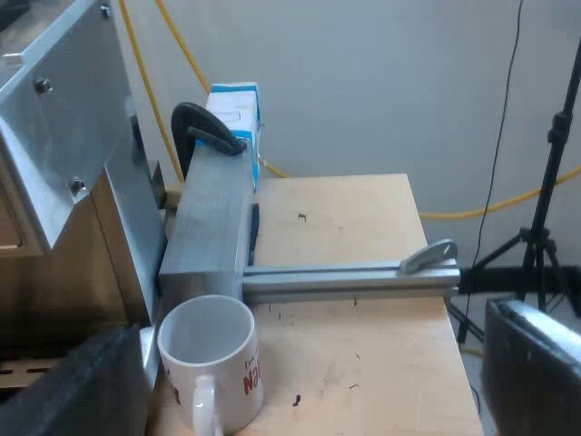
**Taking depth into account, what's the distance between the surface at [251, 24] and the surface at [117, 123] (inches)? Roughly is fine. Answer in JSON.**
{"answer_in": 33}

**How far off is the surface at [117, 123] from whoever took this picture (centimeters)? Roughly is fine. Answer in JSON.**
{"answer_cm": 47}

